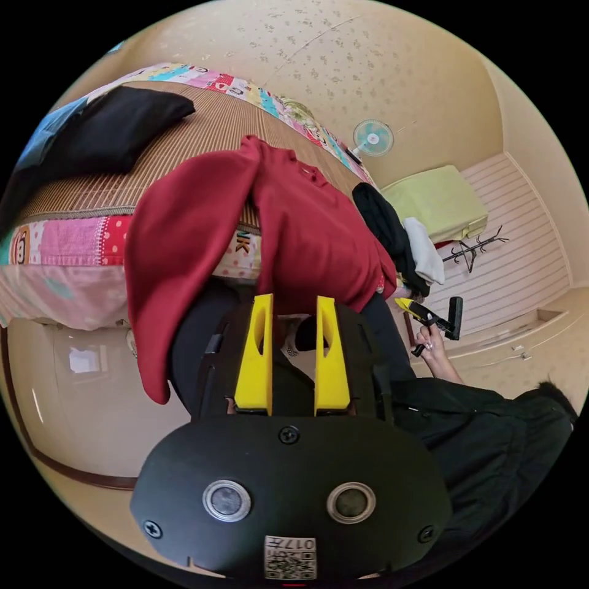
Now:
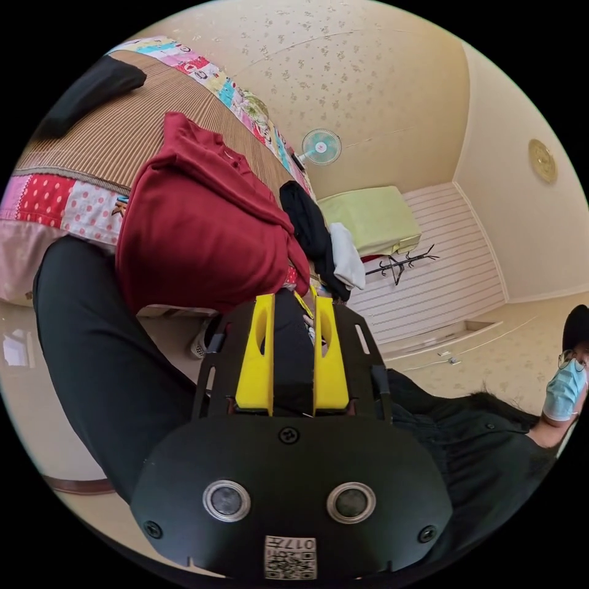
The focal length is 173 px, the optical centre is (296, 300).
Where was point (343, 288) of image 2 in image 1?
[424, 284]
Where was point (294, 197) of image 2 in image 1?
[368, 199]
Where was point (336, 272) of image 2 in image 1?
[417, 270]
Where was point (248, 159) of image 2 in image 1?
[320, 169]
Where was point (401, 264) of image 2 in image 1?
[473, 250]
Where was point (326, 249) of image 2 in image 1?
[405, 247]
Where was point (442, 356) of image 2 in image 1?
[516, 351]
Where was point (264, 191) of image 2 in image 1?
[345, 200]
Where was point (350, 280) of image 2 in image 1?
[430, 276]
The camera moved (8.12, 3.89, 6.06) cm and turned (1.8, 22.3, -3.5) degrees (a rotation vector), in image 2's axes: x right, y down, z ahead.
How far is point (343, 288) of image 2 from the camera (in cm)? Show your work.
Same point in image 1: (424, 284)
Lens distortion: too large to triangulate
Depth by eye ≈ 89.8 cm
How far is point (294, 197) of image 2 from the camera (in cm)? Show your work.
Same point in image 1: (368, 199)
Lens distortion: too large to triangulate
Depth by eye ≈ 70.8 cm
